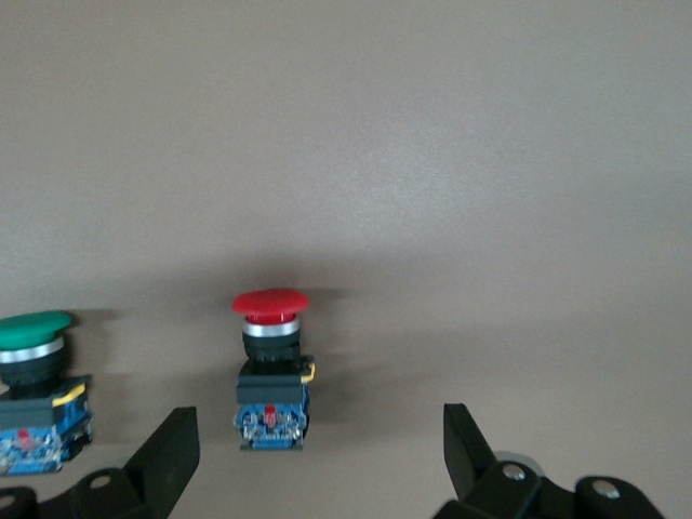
Exercise: find the lateral displacement from the fingertips to the red button at (275, 305). No need to be exact. Reply in plain English.
I'd say 26 millimeters left.
How far in the gripper's pointing direction does the red button at (275, 305) lie beyond the fingertips? No need to be exact. Reply in plain English.
Around 52 millimeters to go.
Give the depth of the green-capped button at (27, 330) relative to the camera. No need to be exact. Reply in plain English.
It's about 211 millimeters away.
How do I reposition the tool tip sideways and up or down so it's aimed at the green-capped button at (27, 330)? No need to be exact. Reply in plain English.
152 millimeters left and 19 millimeters up should do it.
How far up or down in the gripper frame must the TCP shift to be aligned with the red button at (275, 305)? No need to be exact. Reply in plain English.
About 32 millimeters up.
